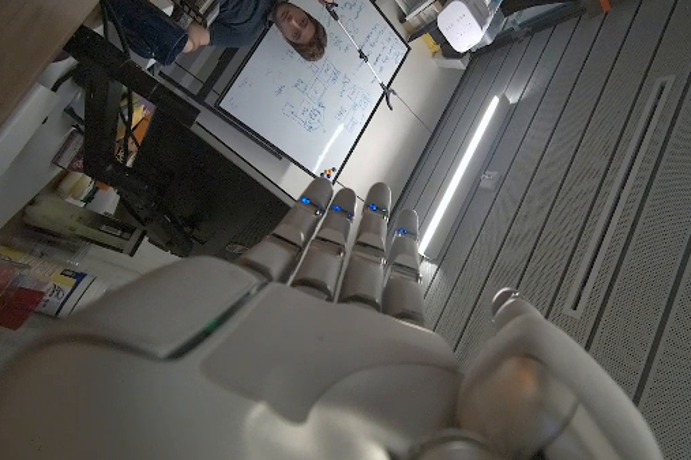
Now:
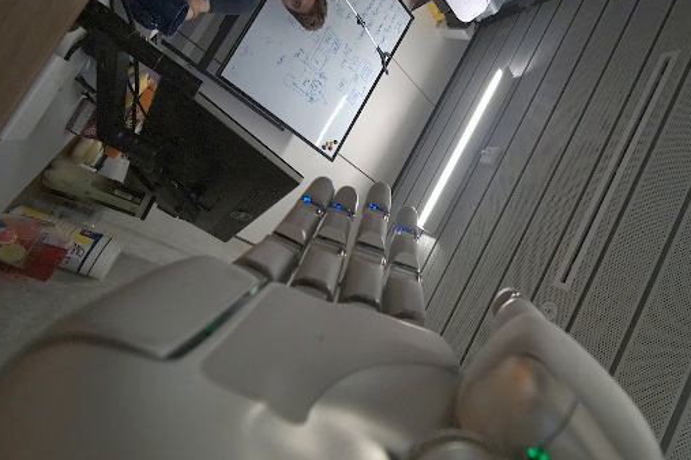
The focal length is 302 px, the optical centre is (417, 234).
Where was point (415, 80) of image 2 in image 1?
[412, 108]
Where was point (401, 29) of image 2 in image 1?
[398, 59]
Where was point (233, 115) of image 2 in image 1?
[231, 144]
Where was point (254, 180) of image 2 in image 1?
[251, 211]
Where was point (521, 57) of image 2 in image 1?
[516, 85]
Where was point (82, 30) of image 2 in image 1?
[72, 60]
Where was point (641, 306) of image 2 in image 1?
[659, 334]
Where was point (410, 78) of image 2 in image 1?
[408, 106]
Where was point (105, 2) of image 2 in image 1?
[99, 31]
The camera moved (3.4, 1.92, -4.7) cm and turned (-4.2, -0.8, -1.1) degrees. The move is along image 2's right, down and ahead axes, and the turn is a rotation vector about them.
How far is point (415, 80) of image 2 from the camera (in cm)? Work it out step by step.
In image 1: (412, 108)
Lens distortion: small, but non-square pixels can throw off triangulation
Depth by eye: about 267.5 cm
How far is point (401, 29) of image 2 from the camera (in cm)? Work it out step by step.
In image 1: (398, 59)
Lens distortion: small, but non-square pixels can throw off triangulation
Depth by eye: about 225.6 cm
